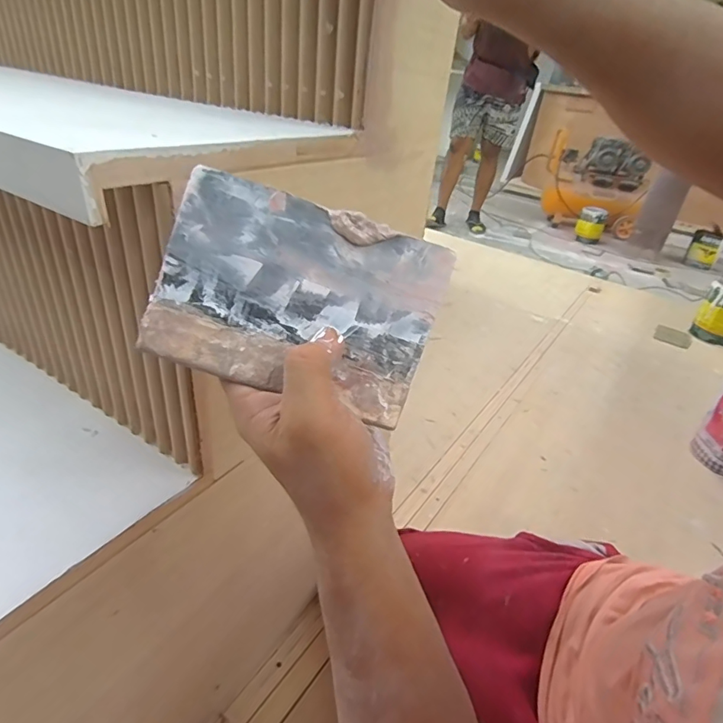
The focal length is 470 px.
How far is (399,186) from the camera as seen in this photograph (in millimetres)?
485

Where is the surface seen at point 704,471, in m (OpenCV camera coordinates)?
(0.798, 0.255, 1.087)

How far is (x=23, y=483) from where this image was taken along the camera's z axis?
364 millimetres

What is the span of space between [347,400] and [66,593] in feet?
0.821

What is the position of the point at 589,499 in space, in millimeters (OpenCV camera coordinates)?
(483, 291, 989)

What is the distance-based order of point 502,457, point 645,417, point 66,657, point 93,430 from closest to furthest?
point 66,657 → point 93,430 → point 502,457 → point 645,417

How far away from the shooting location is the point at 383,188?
0.462 meters

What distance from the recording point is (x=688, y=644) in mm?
245

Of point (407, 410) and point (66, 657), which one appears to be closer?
point (66, 657)

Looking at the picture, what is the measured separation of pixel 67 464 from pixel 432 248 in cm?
34.2

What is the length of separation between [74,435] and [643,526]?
100.5 centimetres

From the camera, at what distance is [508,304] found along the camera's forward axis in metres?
1.809

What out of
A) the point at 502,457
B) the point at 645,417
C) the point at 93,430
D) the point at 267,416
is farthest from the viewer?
the point at 645,417

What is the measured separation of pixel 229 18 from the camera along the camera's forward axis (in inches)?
17.00

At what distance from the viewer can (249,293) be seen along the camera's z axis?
0.234m

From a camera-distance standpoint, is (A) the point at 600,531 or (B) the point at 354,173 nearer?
(B) the point at 354,173

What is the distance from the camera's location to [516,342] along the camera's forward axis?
157.4cm

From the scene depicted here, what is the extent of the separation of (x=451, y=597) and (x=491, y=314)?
134.0 centimetres

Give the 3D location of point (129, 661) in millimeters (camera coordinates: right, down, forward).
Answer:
(-212, 275, 429)

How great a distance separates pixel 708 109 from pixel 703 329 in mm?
1795

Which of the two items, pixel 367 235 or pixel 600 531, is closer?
pixel 367 235

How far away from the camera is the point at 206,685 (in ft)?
1.787

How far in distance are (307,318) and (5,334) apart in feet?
1.543
